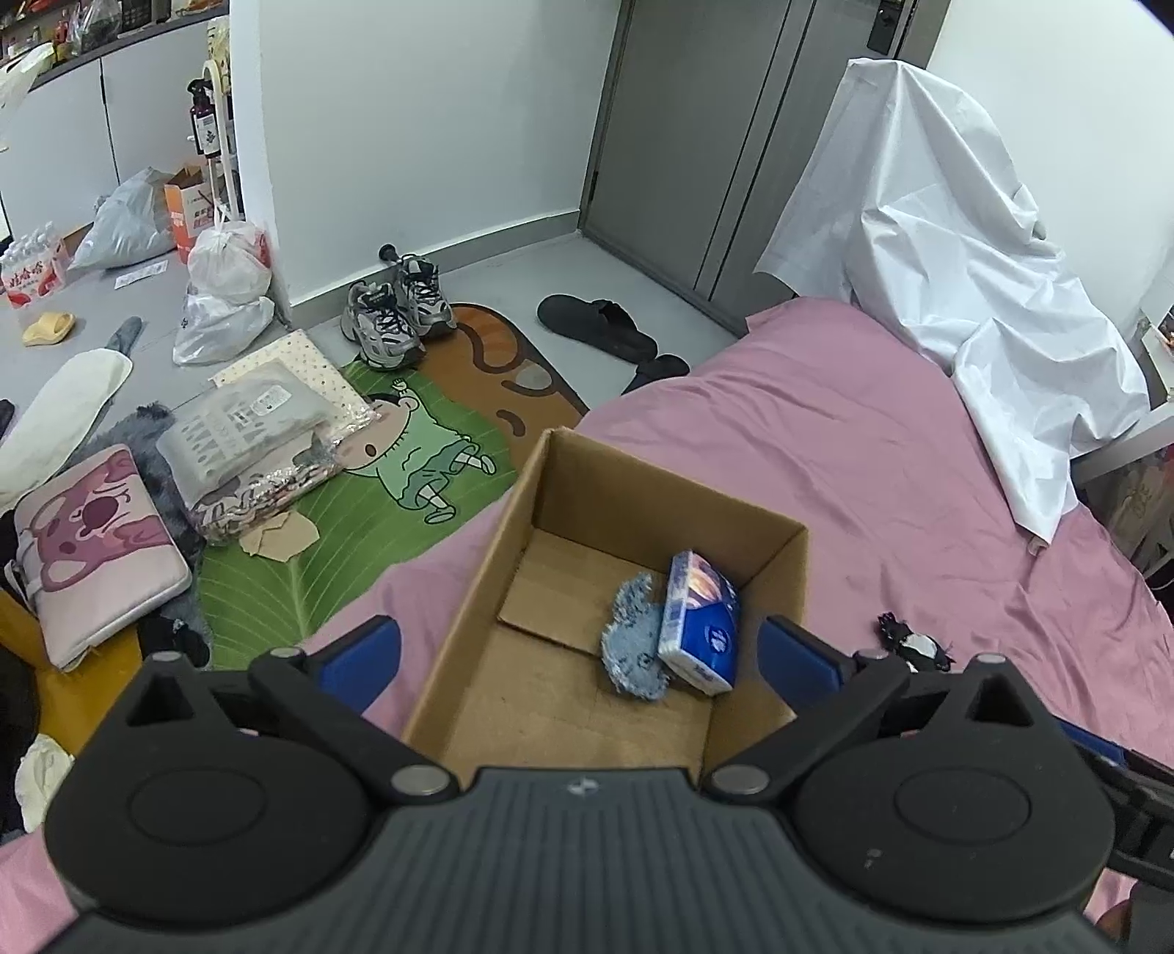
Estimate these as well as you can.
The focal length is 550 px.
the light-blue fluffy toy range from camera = 11in
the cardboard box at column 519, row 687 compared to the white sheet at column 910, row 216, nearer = the cardboard box
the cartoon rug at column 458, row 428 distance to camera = 39in
